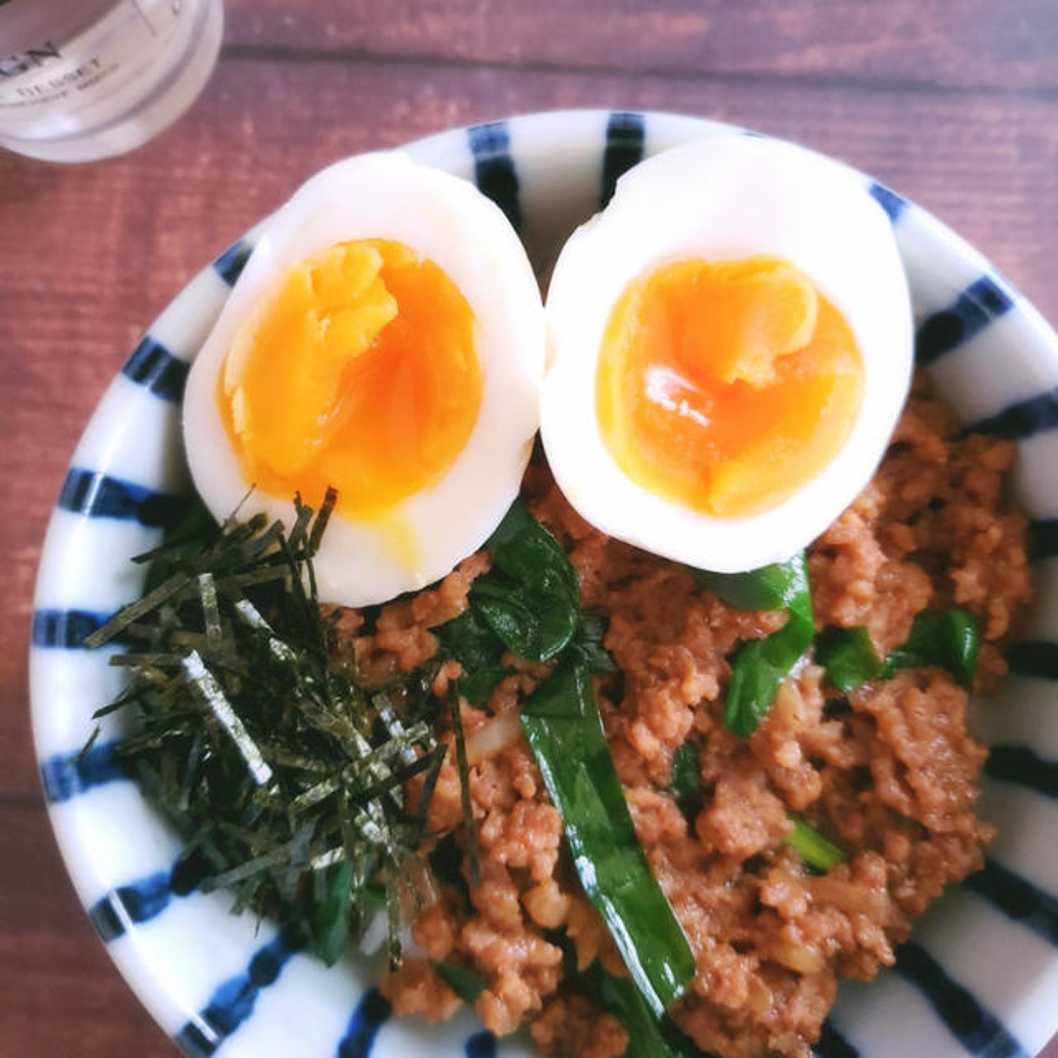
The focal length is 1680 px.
- Does the soft-boiled egg half at 376,374 surpass 80 mm in width? Reply YES or NO.
- NO
- To grasp the runny yolk center at 354,379, what opening width is needed? Use millimeters. Answer in a sentence.
- Side to side, the width of the runny yolk center at 354,379 is about 30 mm.
- How far is the orange egg yolk at 724,382 from me, looking through this camera? Use millimeters. Answer in a sentence.
- The orange egg yolk at 724,382 has a depth from the camera of 200 mm.
- How wide is the egg white at 501,357 from the gripper's point of view? Use millimeters. Answer in a sentence.
- To fit around the egg white at 501,357, the fingers should spread 41 mm.
- Do you know how wide the orange egg yolk at 724,382 is? Use millimeters. Answer in a sentence.
- The true width of the orange egg yolk at 724,382 is 32 mm.
